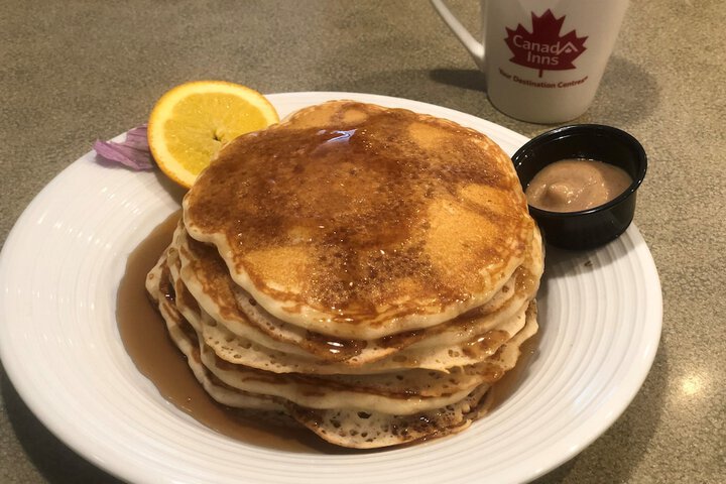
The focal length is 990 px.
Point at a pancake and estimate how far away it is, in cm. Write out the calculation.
Position in the image: (355, 273)
Edges: (146, 285), (542, 264)
Span in pixels = sqrt((542 - 146)^2 + (285 - 264)^2) = 397 px
Actual span: about 15.6 cm
Distance = focal length * actual span / span in pixels = 990 * 15.6 / 397 = 38.9 cm
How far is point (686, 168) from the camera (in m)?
0.53
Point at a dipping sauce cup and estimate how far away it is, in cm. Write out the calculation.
Position in the image: (591, 149)
Edges: (580, 124), (589, 248)
Span in pixels = sqrt((589 - 580)^2 + (248 - 124)^2) = 124 px
Actual span: about 5.5 cm
Distance = focal length * actual span / span in pixels = 990 * 5.5 / 124 = 43.9 cm
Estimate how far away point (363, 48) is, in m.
0.64
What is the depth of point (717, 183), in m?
0.51
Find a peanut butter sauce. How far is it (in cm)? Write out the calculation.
Position in the image: (576, 185)
Edges: (525, 192), (631, 178)
Span in pixels = sqrt((631 - 525)^2 + (192 - 178)^2) = 107 px
Actual span: about 4.7 cm
Distance = focal length * actual span / span in pixels = 990 * 4.7 / 107 = 43.5 cm
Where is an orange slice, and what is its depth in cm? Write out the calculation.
Position in the image: (203, 124)
Edges: (151, 152), (260, 94)
Span in pixels = sqrt((260 - 151)^2 + (152 - 94)^2) = 123 px
Actual span: about 6.1 cm
Distance = focal length * actual span / span in pixels = 990 * 6.1 / 123 = 49.1 cm
